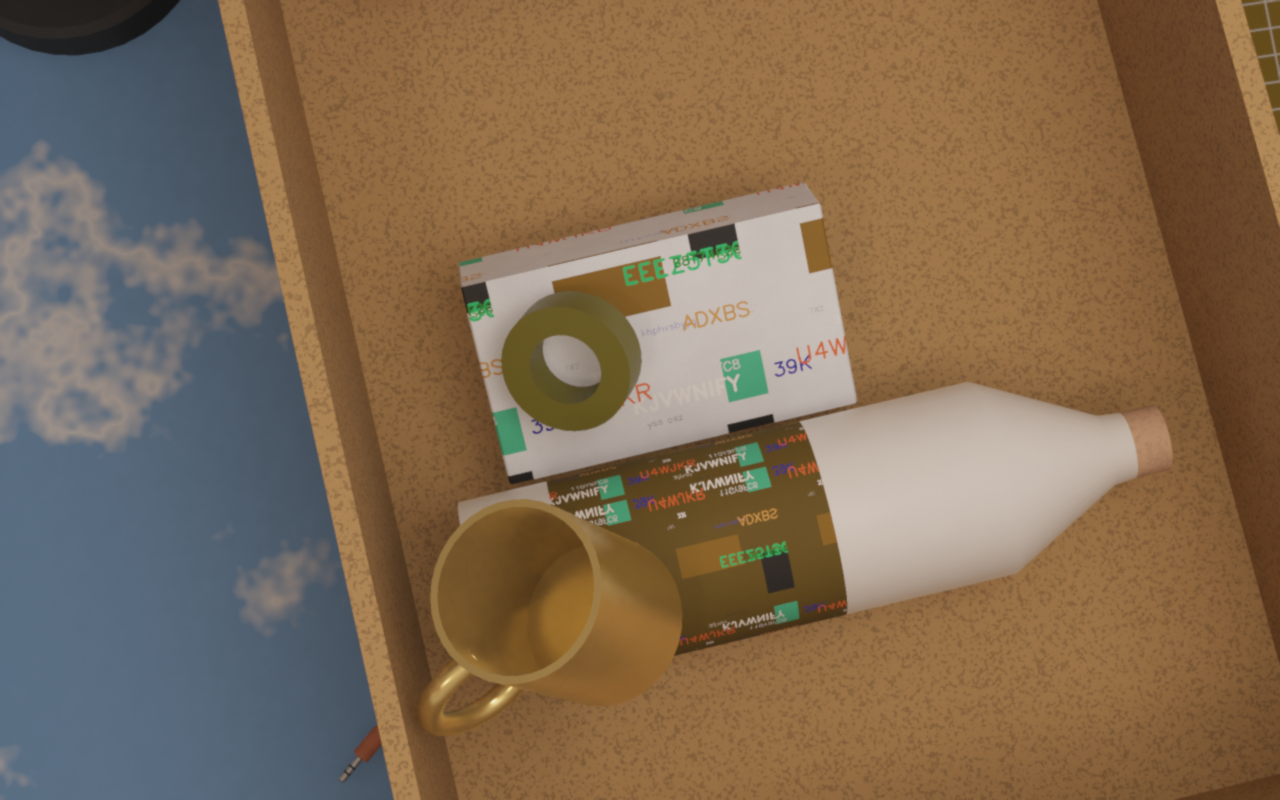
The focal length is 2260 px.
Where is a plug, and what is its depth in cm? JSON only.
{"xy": [363, 752], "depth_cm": 102.8}
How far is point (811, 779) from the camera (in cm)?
103.2
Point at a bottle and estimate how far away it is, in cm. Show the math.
Location: (859, 503)
Edge pixels: (800, 421), (846, 614)
Apparent size = √((846 − 800)² + (614 − 421)²) = 198 px
True size ≈ 8.7 cm
Distance from the camera = focal length × true size / apparent size = 2260 × 8.7 / 198 = 99.3 cm
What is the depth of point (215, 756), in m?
1.036
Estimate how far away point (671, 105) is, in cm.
107.5
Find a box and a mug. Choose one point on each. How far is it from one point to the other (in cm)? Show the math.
Box: at (693, 318), depth ≈ 99.9 cm
Mug: at (540, 607), depth ≈ 94.9 cm
Offset across the image ≈ 13.9 cm
Depth offset = 99.9 − 94.9 = 5.0 cm
Straight-line distance = √(offset across the image² + depth offset²) = √(13.9² + 5.0²) = 14.8 cm
